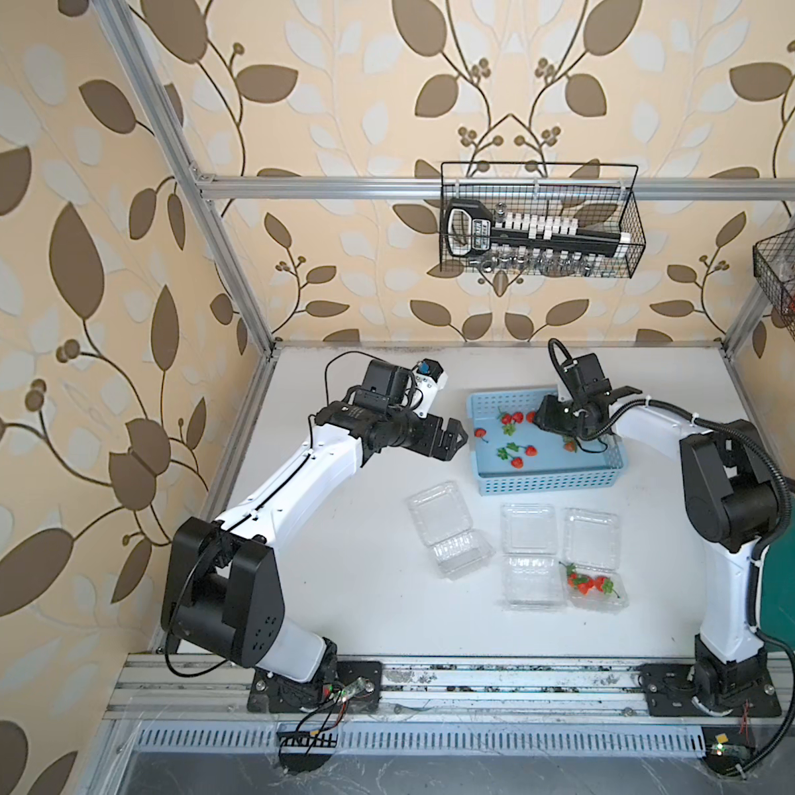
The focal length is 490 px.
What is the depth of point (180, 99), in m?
0.845
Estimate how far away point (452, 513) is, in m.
0.946
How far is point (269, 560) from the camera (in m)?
0.434
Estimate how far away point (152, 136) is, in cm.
85.7
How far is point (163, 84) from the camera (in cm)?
82.7
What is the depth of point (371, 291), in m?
1.153
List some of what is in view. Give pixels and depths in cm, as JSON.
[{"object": "black white tool set", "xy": [498, 240], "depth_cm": 87.4}]
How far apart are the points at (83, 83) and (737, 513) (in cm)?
104.3
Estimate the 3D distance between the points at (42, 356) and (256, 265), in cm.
53.9
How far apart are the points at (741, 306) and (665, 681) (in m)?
0.861
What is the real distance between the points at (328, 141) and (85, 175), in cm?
38.2
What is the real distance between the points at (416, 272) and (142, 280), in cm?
52.4
